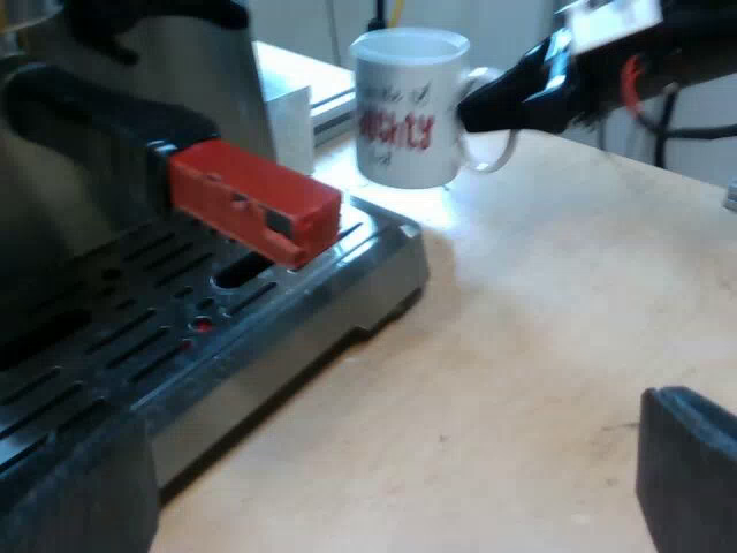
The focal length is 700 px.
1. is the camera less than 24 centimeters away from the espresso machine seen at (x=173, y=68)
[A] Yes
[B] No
B
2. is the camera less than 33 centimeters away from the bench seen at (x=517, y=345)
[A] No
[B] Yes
A
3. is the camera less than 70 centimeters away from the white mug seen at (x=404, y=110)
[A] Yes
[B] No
A
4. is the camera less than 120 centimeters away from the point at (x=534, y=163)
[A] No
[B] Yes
B
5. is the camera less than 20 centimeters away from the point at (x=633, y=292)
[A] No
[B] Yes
A
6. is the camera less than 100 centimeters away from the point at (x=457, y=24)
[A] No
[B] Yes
A
